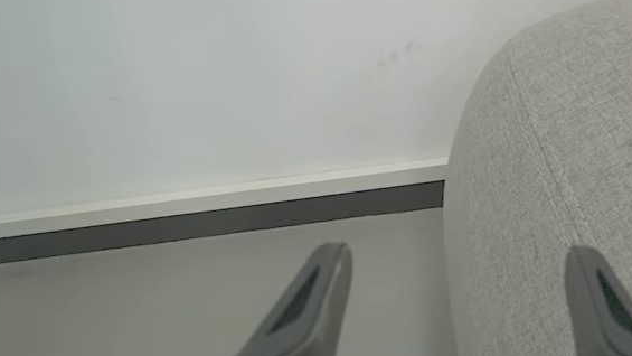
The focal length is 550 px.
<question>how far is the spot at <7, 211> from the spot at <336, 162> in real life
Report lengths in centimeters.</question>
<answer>38.3 centimeters</answer>
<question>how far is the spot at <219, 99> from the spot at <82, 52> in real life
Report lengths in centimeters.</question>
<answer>12.8 centimeters</answer>
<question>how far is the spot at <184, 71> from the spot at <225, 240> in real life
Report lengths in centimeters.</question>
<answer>21.6 centimeters</answer>
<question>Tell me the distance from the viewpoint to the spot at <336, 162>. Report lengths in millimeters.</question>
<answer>652 millimeters</answer>
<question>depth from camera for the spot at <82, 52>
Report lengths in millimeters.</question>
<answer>599 millimeters</answer>
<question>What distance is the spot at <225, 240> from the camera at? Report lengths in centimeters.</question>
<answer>71.5 centimeters</answer>
